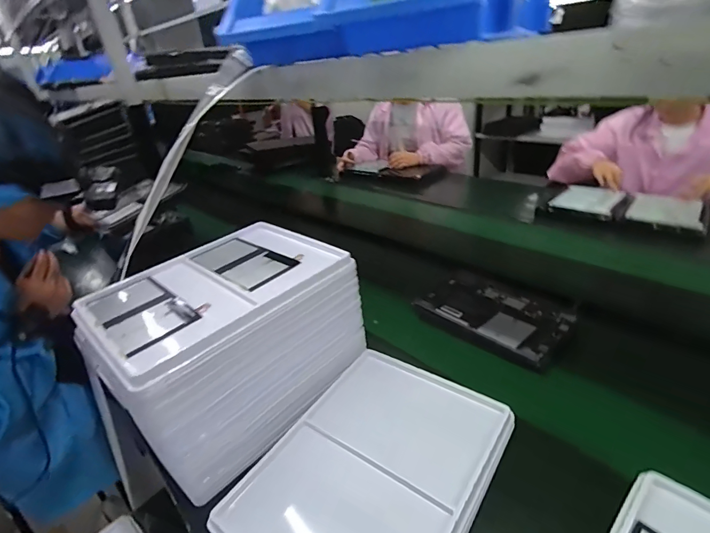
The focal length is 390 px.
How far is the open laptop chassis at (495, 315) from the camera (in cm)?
72.8
